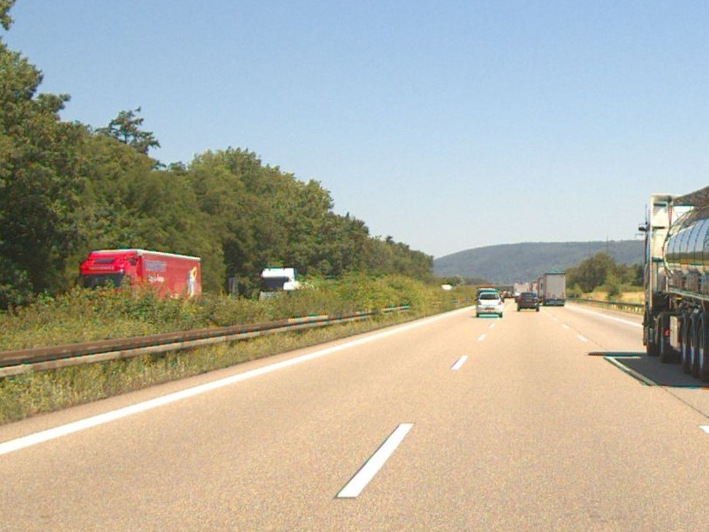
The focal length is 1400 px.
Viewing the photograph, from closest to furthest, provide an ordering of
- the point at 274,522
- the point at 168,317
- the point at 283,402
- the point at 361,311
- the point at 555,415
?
the point at 274,522, the point at 555,415, the point at 283,402, the point at 168,317, the point at 361,311

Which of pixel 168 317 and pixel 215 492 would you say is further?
pixel 168 317

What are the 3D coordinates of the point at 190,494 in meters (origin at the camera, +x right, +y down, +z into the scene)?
(-1.23, 1.66, 10.98)

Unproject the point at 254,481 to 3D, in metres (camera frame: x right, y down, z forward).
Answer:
(-0.81, 1.69, 11.75)

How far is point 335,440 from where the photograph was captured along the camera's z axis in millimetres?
14814

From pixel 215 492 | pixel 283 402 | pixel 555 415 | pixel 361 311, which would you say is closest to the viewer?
pixel 215 492

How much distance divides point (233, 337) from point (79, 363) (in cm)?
1076

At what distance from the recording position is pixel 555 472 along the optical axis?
12.0 meters

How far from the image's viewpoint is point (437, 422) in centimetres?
1676

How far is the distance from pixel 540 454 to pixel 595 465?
3.25 ft

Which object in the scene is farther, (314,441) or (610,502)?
(314,441)

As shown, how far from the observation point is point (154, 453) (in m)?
13.8

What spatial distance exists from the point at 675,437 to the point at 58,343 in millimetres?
11443

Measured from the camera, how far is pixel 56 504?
10542 millimetres

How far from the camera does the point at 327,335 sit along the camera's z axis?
4396cm

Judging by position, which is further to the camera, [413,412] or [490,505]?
[413,412]

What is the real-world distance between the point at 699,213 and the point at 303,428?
1549 centimetres

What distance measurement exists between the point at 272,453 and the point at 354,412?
15.1ft

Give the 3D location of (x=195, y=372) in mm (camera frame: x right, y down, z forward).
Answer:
(-2834, 1828, 25984)

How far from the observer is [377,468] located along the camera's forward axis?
41.0 feet

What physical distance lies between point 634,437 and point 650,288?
19.9 m

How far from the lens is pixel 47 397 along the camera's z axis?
60.5 feet

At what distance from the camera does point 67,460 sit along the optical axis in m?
13.2
